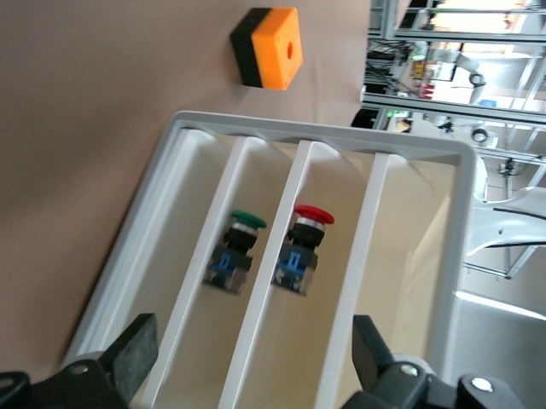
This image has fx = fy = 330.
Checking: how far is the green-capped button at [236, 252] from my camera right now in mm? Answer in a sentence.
The green-capped button at [236, 252] lies at roughly 315 mm from the camera.
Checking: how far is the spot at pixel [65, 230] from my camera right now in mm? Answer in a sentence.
The spot at pixel [65, 230] lies at roughly 267 mm from the camera.
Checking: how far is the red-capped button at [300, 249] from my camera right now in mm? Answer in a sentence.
The red-capped button at [300, 249] lies at roughly 280 mm from the camera.
